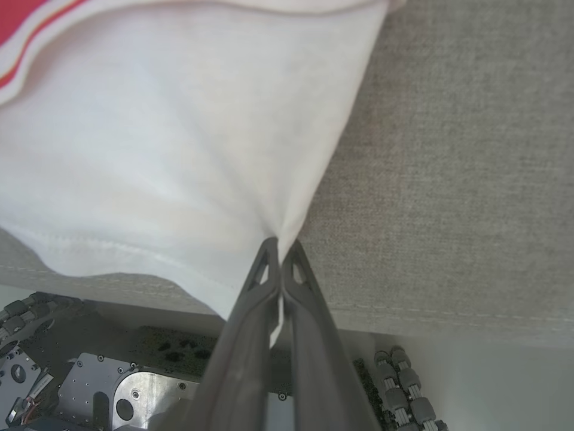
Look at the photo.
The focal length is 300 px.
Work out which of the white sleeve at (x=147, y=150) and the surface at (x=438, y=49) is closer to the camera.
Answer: surface at (x=438, y=49)
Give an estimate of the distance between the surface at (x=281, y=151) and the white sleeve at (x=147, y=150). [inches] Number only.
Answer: 1.8
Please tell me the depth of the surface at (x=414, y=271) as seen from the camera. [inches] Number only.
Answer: 3.9
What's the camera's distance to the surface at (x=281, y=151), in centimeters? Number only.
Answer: 8.9
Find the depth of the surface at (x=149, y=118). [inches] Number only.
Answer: 3.6
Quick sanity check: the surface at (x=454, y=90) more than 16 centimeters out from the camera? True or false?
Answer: false
